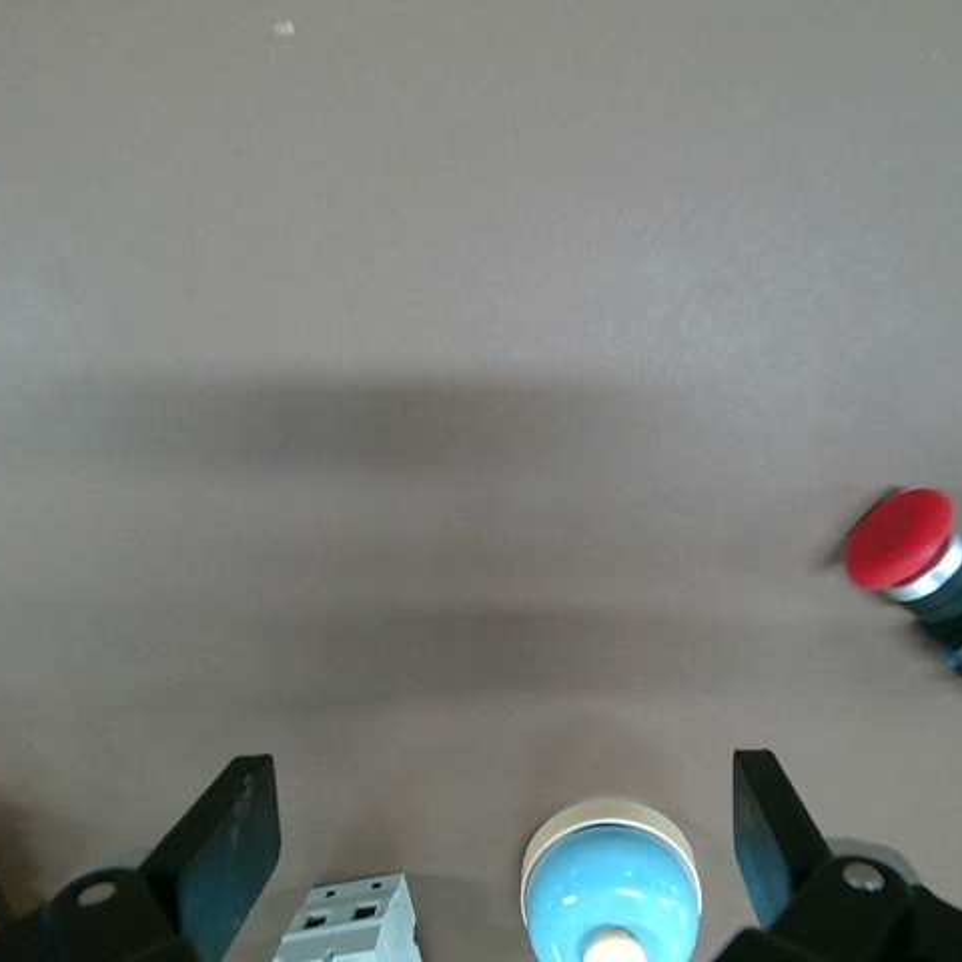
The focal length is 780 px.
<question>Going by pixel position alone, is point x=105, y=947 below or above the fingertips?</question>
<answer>In the 2D image, point x=105, y=947 is below the fingertips.</answer>
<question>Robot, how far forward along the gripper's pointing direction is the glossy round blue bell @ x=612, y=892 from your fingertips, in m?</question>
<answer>About 0.073 m.</answer>
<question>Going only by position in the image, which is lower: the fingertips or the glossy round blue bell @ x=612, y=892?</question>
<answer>The glossy round blue bell @ x=612, y=892 is lower in the image.</answer>
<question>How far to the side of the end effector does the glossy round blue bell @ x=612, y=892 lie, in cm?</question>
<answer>Close to 3.0 cm to the right.</answer>
